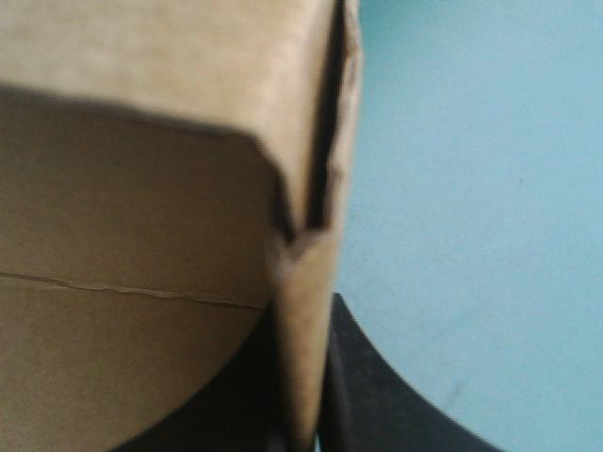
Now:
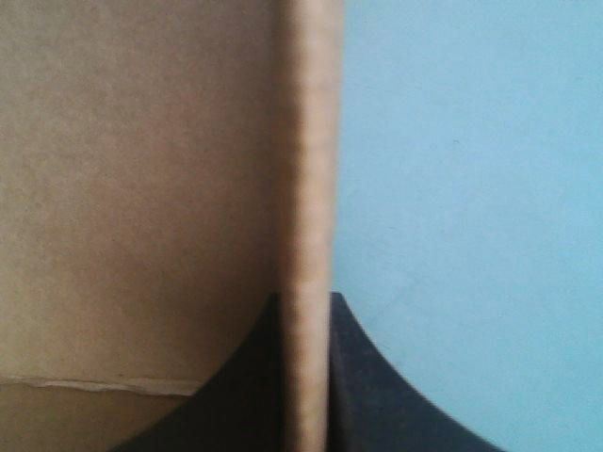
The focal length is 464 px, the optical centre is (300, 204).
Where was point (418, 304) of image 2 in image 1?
[491, 339]
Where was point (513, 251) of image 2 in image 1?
[587, 303]
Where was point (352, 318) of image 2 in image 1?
on the gripper
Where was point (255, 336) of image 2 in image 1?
on the gripper
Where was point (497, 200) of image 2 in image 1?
[573, 250]
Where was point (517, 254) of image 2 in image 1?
[592, 307]
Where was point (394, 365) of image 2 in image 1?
[461, 399]
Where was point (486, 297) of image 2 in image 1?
[560, 344]
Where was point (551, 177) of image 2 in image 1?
out of view
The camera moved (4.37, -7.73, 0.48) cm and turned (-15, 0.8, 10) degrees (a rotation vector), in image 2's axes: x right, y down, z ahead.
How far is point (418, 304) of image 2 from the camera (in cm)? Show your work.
In image 1: (491, 339)
Lens distortion: small
Corrected for the turn = (491, 339) rotated by (15, -0.8, -10) degrees = (487, 181)
Parallax in y = 181 - 304 = -123 px
Pixels from centre = 181 - 204 = -23 px
Depth = (focal length * move down - pixels from centre * move ahead) / parallax = (464 * (-7.73) - (-23) * 0.48) / (-123) = (-3586.72 - (-11.04)) / (-123) = -3575.68 / (-123) = 29.1 cm
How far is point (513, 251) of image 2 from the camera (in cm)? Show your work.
In image 1: (587, 303)
Lens distortion: small
Corrected for the turn = (587, 303) rotated by (15, -0.8, -10) degrees = (578, 131)
Parallax in y = 131 - 251 = -120 px
Pixels from centre = 131 - 204 = -73 px
Depth = (focal length * move down - pixels from centre * move ahead) / parallax = (464 * (-7.73) - (-73) * 0.48) / (-120) = (-3586.72 - (-35.04)) / (-120) = -3551.68 / (-120) = 29.6 cm
